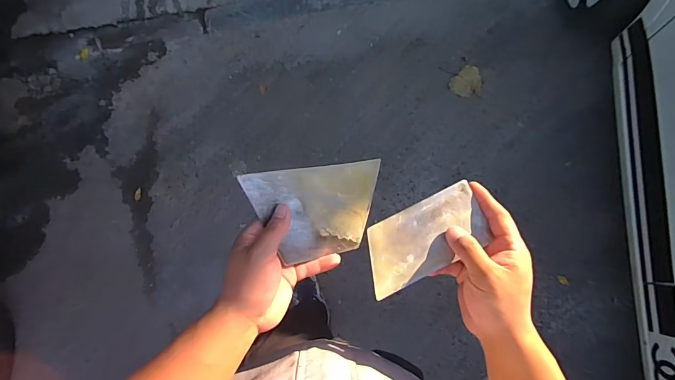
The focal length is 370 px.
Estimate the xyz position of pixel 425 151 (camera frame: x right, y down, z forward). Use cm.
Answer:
(35.7, -15.8, 150.4)

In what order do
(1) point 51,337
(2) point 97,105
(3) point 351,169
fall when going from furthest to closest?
(2) point 97,105
(1) point 51,337
(3) point 351,169

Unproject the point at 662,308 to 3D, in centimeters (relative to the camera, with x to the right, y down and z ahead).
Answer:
(96.3, 35.1, 108.3)

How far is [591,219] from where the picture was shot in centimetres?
139.5

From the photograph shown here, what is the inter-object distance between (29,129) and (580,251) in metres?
2.270

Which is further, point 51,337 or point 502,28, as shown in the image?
point 502,28

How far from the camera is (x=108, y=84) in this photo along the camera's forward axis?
1503 millimetres

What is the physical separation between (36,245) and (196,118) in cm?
79.2

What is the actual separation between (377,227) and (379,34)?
54.49 inches

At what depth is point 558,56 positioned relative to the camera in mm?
1582

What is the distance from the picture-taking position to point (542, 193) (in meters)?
1.448

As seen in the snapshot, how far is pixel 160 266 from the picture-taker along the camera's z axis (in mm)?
1381

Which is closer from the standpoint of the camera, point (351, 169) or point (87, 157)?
point (351, 169)

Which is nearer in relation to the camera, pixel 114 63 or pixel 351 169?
pixel 351 169

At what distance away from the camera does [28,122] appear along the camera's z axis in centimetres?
154.5

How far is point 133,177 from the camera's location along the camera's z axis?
1448 mm

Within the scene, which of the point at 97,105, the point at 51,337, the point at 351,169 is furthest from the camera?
the point at 97,105

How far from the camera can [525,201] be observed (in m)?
1.435

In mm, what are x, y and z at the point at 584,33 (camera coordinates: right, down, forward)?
(977, -617, 1473)

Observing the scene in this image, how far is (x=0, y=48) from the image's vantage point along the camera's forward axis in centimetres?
146.2

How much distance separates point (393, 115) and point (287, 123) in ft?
1.443

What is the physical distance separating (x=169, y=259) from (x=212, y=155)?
17.07 inches

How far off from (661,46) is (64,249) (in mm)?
2176
